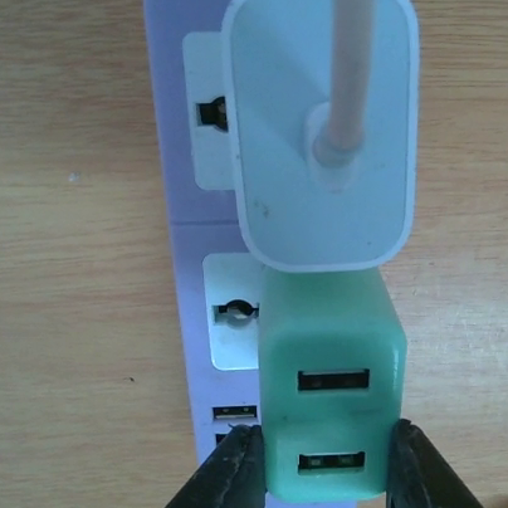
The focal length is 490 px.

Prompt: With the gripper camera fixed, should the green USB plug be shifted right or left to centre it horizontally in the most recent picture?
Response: Left.

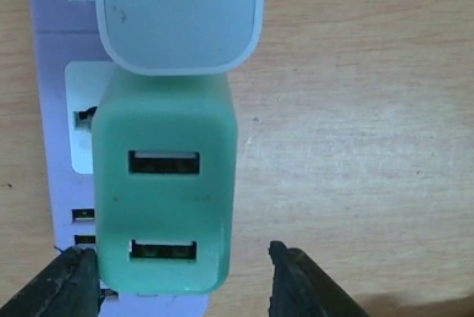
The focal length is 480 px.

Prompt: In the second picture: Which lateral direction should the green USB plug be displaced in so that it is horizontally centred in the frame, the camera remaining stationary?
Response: Right.

